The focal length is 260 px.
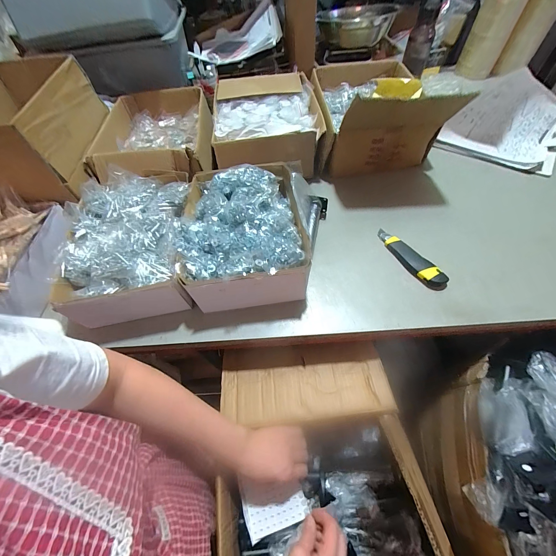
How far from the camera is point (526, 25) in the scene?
2.520 ft

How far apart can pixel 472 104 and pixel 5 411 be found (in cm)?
98.2

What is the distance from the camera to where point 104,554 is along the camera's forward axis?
0.190 meters

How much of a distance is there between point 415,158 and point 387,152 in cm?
7.6

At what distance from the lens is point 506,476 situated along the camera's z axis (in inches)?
16.13

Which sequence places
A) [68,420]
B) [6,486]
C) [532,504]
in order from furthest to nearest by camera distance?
[532,504]
[68,420]
[6,486]

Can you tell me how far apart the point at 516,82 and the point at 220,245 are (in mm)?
823

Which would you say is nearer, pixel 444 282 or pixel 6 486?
pixel 6 486

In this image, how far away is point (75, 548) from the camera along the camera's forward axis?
6.90 inches

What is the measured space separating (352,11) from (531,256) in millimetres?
823

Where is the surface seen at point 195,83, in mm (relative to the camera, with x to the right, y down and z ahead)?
(-238, -561, 756)

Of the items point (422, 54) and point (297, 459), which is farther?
point (422, 54)

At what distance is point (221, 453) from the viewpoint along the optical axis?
0.397m

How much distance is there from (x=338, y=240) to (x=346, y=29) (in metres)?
0.618

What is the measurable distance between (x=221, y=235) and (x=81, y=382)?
0.953 ft

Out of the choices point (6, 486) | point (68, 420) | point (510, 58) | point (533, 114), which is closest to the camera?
point (6, 486)

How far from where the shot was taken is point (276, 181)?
21.43 inches

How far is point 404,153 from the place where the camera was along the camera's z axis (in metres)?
0.621

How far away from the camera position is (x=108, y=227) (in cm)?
50.1

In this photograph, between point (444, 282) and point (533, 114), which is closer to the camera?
point (444, 282)

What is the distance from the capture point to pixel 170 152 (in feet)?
1.948

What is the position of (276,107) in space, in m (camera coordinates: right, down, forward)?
(-0.005, -0.429, 0.658)

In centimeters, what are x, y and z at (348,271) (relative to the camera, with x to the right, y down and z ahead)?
(15.0, -1.5, 56.0)
